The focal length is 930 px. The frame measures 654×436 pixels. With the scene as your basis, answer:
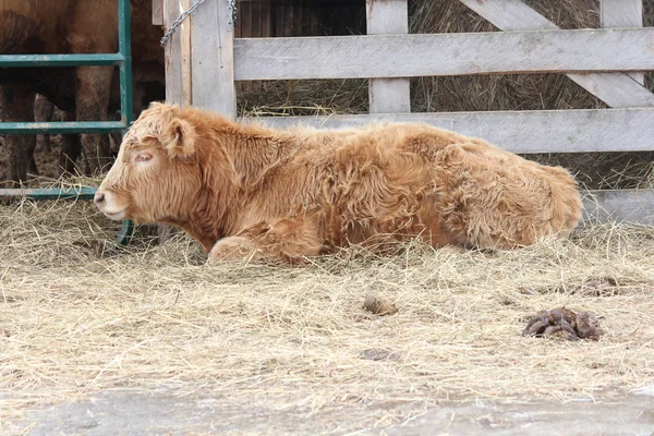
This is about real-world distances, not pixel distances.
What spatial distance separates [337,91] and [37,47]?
266cm

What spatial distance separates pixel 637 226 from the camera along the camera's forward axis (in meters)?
6.59

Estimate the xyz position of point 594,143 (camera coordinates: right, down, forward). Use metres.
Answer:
(1.90, -0.53, 6.59)

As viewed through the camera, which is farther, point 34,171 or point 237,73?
point 34,171

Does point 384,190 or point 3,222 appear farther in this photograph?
point 3,222

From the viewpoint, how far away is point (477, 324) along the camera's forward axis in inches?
162

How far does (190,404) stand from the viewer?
3.07 meters

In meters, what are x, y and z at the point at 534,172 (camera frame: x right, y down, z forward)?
(1.35, -0.29, 6.03)

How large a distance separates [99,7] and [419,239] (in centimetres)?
409

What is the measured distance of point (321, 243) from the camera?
5.86 m

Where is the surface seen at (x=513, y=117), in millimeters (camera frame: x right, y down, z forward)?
(1326, -715, 6586)

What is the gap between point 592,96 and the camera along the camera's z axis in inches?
304

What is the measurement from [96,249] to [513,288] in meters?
3.22

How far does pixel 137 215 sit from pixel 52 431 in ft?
10.6

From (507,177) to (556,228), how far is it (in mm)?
470

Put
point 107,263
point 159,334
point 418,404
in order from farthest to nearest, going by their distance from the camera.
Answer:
1. point 107,263
2. point 159,334
3. point 418,404

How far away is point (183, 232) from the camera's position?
6785 mm

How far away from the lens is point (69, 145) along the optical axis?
905 cm

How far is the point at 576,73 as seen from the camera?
6.60m

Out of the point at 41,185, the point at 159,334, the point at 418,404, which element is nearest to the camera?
the point at 418,404

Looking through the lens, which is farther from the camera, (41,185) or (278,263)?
(41,185)

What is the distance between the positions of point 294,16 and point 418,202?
19.1ft

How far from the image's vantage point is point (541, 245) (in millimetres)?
5781
